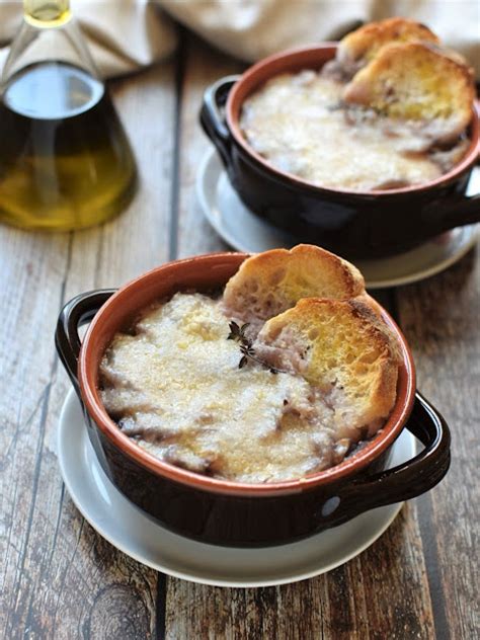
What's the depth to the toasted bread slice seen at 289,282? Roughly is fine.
Approx. 26 in
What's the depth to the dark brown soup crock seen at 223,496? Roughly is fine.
Approx. 23 in
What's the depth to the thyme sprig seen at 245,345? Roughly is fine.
Approx. 26 in
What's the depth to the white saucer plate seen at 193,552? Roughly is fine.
Approx. 25 in
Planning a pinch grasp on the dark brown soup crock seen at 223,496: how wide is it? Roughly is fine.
Approx. 6 in
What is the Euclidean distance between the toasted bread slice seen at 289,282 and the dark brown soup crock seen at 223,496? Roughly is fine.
Approx. 5 in
